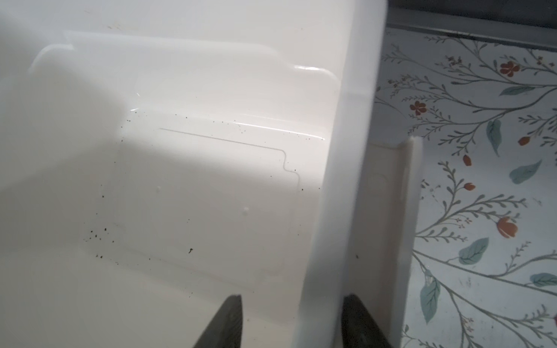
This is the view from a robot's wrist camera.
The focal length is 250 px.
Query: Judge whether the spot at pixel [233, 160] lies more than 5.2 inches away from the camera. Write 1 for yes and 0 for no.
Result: 1
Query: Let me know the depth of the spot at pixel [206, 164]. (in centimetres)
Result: roughly 30.2 centimetres
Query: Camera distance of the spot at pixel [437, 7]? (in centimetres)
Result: roughly 27.7 centimetres
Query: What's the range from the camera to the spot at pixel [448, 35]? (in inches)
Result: roughly 10.2 inches
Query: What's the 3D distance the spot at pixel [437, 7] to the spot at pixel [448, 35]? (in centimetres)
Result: roughly 4.4 centimetres
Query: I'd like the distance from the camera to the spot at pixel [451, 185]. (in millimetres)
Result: roughly 230 millimetres
